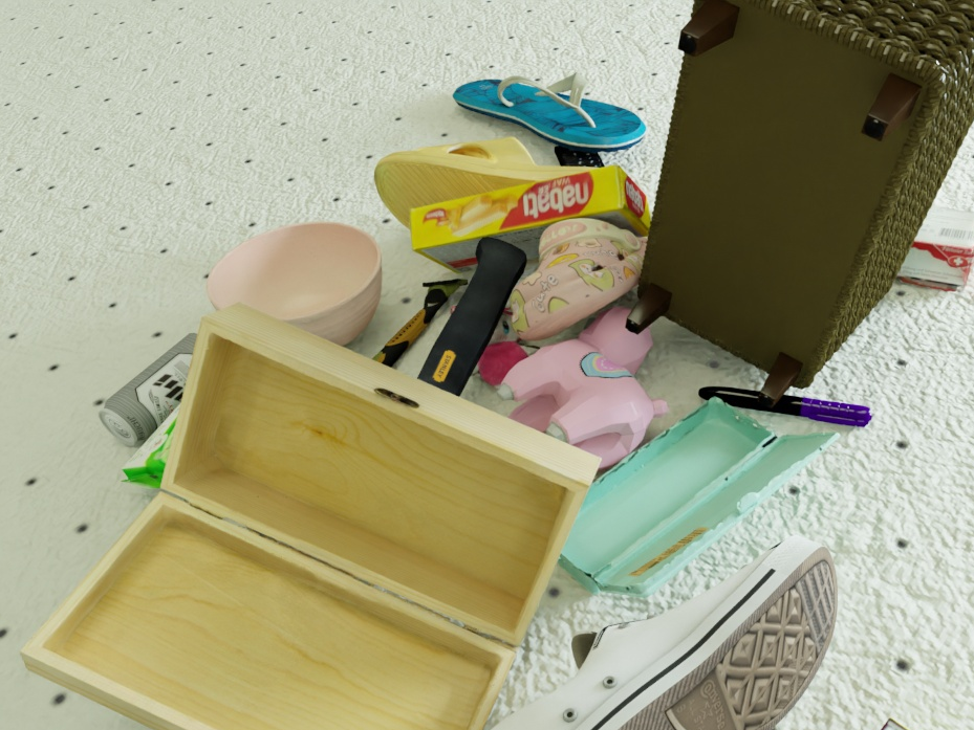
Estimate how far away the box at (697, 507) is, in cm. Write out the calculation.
Opposite edges: (559, 564), (836, 435)
Actual size parallel to the image plane ~ 21.1 cm
Size in the image = sqrt((836 - 559)**2 + (564 - 435)**2) = 306 px
Focal length ~ 960 px
Distance = focal length * actual size / size in the image = 960 * 21.1 / 306 = 66.2 cm
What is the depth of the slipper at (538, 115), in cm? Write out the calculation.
Opposite edges: (474, 81), (634, 144)
Actual size parallel to the image plane ~ 19.9 cm
Size in the image = sqrt((634 - 474)**2 + (144 - 81)**2) = 172 px
Distance = focal length * actual size / size in the image = 960 * 19.9 / 172 = 111.1 cm
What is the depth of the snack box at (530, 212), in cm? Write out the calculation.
Opposite edges: (411, 245), (646, 195)
Actual size parallel to the image plane ~ 21.5 cm
Size in the image = sqrt((646 - 411)**2 + (245 - 195)**2) = 240 px
Distance = focal length * actual size / size in the image = 960 * 21.5 / 240 = 86.0 cm
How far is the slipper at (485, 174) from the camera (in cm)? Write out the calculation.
Opposite edges: (400, 223), (580, 167)
Actual size parallel to the image plane ~ 18.5 cm
Size in the image = sqrt((580 - 400)**2 + (223 - 167)**2) = 189 px
Distance = focal length * actual size / size in the image = 960 * 18.5 / 189 = 94.0 cm
